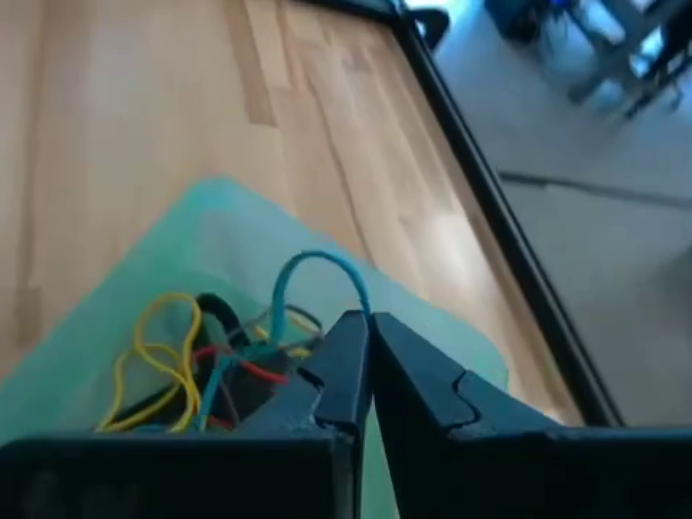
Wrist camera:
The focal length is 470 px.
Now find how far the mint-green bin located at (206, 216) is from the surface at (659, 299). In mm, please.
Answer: approx 2312 millimetres
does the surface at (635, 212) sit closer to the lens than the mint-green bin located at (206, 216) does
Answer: no
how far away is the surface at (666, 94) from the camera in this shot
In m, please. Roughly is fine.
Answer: Roughly 3.66 metres.
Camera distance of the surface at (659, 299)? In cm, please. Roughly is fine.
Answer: The surface at (659, 299) sits about 208 centimetres away.
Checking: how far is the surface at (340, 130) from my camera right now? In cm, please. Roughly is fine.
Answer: It's about 41 centimetres away.
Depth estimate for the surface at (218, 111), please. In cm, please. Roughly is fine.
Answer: Roughly 35 centimetres from the viewpoint.
